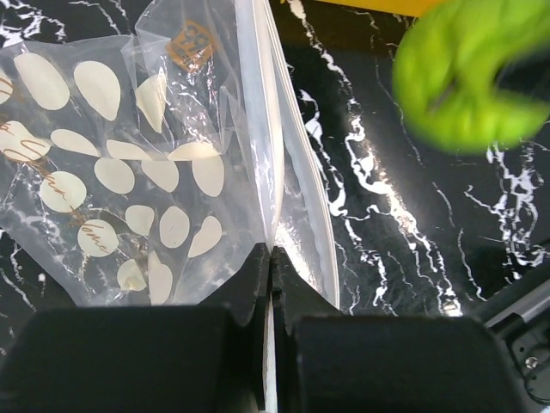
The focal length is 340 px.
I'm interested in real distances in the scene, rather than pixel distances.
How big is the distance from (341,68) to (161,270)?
0.807ft

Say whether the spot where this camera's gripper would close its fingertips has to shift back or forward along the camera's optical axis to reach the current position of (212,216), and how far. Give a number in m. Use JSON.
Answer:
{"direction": "forward", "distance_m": 0.144}

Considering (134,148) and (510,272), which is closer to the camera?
(134,148)

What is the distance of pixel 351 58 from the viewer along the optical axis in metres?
0.310

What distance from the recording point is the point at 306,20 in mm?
299

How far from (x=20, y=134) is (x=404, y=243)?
1.164 ft

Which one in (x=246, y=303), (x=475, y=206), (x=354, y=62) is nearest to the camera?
(x=246, y=303)

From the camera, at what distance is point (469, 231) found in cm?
35.2

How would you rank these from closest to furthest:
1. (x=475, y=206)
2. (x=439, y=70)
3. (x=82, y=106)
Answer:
(x=439, y=70), (x=82, y=106), (x=475, y=206)

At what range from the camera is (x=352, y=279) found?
13.09 inches

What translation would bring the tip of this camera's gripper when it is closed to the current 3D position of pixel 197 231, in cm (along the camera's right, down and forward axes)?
(-6.7, 0.0, 14.5)

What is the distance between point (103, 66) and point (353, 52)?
21.8 centimetres

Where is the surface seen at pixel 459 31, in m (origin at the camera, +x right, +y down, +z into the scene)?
(0.069, -0.067, 0.125)

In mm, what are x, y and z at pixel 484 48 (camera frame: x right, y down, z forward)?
(76, -59, 121)

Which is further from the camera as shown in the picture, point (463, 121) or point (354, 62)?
point (354, 62)

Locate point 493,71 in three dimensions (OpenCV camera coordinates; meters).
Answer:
(0.079, -0.050, 0.121)

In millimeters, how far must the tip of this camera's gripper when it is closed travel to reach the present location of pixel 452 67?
104

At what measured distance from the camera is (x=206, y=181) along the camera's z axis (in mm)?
290

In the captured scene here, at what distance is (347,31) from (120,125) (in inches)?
8.60

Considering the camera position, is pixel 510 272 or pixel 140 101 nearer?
pixel 140 101

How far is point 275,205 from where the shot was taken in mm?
136

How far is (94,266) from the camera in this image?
0.286 meters

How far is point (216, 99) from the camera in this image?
28.0 cm

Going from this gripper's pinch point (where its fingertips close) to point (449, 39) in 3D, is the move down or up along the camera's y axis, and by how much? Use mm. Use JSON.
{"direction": "up", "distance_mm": 84}

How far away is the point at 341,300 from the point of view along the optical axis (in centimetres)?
33.3

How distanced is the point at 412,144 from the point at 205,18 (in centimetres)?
22.1

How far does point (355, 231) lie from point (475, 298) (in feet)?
0.535
